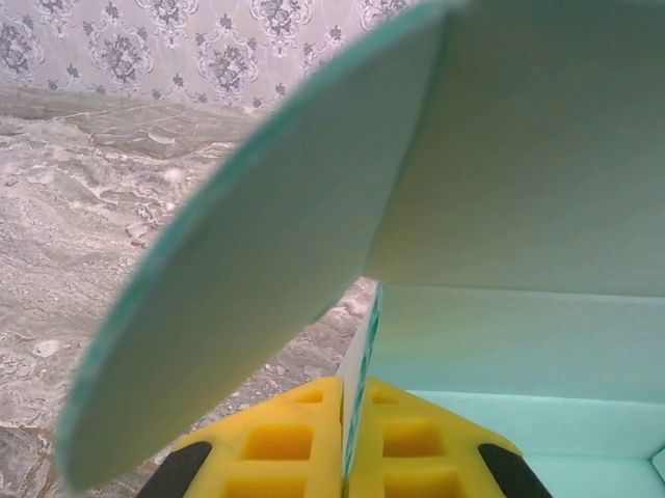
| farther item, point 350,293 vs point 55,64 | Point 55,64 |
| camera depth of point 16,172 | 12 inches |
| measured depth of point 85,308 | 8 inches |
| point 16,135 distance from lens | 14 inches |
